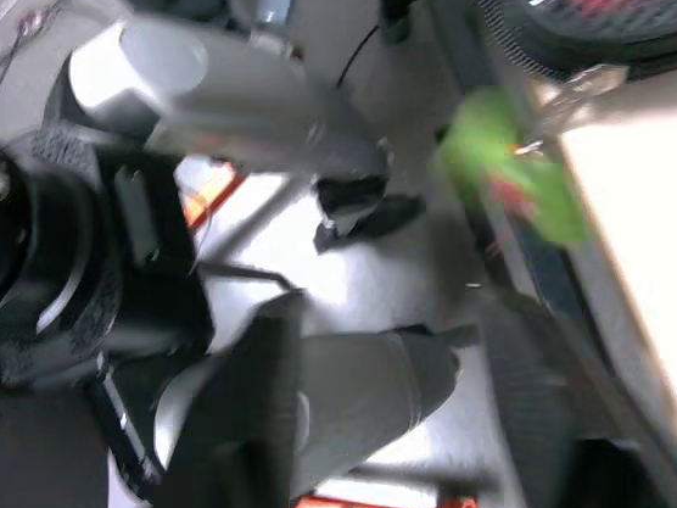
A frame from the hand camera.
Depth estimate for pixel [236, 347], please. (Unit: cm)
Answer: 8.1
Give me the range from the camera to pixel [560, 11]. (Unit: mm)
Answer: 172
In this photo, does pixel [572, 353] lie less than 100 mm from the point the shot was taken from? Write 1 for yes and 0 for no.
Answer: 1
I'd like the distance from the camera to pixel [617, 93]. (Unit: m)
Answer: 0.161
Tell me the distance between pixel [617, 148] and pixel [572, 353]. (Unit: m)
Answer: 0.114
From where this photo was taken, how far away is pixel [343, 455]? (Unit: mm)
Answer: 304
